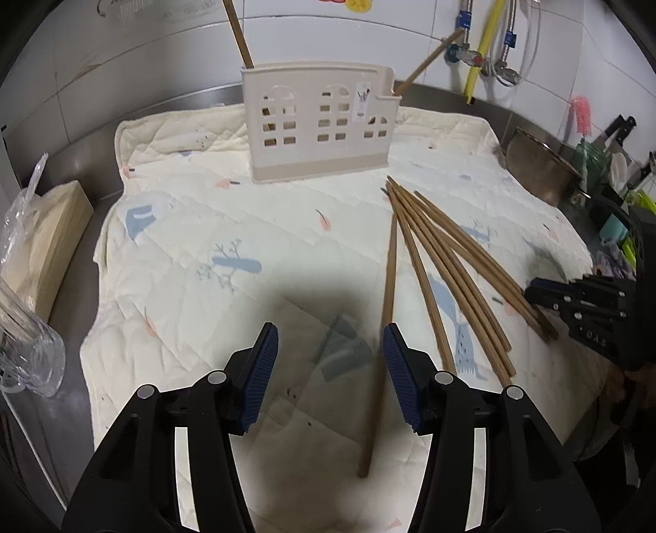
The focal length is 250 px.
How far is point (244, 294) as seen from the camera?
18.9 centimetres

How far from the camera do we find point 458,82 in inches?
14.99

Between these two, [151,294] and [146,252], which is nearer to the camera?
[151,294]

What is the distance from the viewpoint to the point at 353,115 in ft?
0.840

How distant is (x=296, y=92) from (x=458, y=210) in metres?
0.233

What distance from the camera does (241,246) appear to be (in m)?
0.220

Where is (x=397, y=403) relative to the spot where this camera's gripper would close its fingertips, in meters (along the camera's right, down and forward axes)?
(0.044, 0.055, 0.012)

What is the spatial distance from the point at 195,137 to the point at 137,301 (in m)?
0.239

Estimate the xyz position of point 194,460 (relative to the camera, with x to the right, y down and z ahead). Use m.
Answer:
(-0.033, 0.048, 0.041)

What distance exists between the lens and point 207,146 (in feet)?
0.993

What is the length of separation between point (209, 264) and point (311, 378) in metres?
0.131

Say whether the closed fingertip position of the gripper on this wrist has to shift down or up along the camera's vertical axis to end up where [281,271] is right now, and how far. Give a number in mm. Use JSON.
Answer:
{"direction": "up", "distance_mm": 30}

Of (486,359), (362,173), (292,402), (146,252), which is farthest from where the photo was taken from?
(362,173)

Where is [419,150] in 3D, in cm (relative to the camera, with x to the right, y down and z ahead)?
(15.6, -20.0, 39.1)

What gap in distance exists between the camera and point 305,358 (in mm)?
160

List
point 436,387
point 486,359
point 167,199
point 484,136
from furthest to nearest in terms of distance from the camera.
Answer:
point 484,136
point 167,199
point 486,359
point 436,387

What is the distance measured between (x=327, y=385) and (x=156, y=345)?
0.130m

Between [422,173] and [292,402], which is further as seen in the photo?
[422,173]

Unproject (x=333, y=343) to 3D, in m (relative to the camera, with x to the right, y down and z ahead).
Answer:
(0.002, 0.054, 0.169)

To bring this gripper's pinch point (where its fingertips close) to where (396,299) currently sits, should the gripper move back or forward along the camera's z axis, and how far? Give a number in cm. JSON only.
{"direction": "forward", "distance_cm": 6.4}

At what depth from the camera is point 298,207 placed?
0.861 ft

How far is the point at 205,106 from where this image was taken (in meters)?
0.272

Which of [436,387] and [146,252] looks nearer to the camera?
[436,387]

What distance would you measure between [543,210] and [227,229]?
1.612 feet

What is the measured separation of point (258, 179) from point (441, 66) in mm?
425

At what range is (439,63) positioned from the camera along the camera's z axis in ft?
1.118

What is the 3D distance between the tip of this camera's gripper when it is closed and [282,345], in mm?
52
